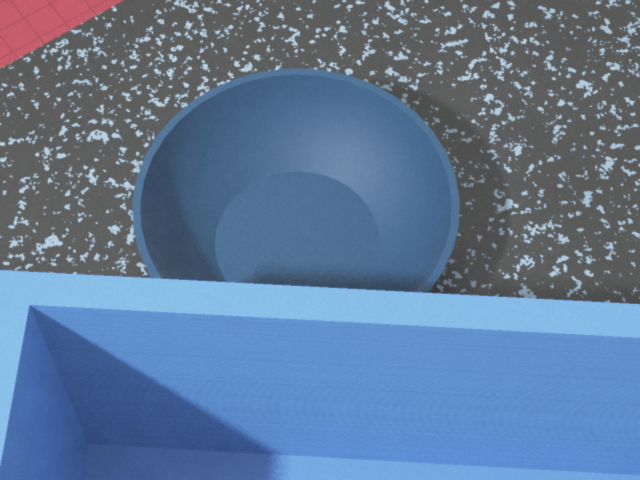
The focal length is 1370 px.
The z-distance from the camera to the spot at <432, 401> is 45 cm.
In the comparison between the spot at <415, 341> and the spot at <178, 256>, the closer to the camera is the spot at <415, 341>.
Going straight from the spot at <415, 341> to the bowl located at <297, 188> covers 16 cm.
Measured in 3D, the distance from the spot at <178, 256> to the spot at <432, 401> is 13 cm.
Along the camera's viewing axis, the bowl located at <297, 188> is 56 cm out.
